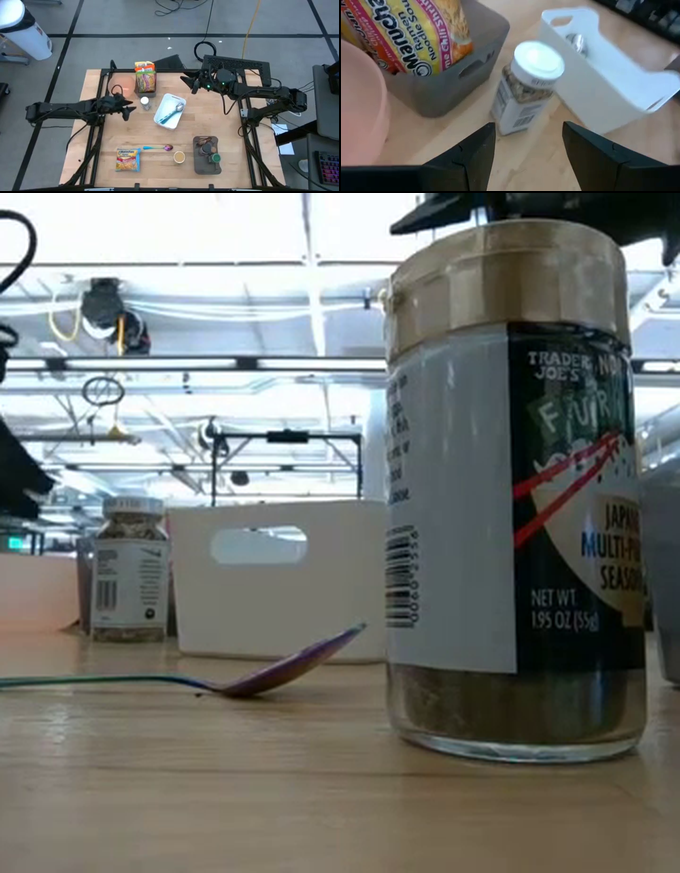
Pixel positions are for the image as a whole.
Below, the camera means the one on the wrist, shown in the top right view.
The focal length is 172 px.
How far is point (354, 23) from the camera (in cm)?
16.2
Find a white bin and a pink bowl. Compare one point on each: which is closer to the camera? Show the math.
White bin: at (605, 91), depth ~ 20.4 cm
Pink bowl: at (356, 111), depth ~ 17.1 cm
Compare the depths: 17.1 < 20.4
Answer: pink bowl
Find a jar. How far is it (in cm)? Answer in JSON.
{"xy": [523, 91], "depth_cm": 15.0}
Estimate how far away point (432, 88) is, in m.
0.157
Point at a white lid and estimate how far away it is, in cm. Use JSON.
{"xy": [538, 57], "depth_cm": 14.5}
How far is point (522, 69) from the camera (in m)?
0.134
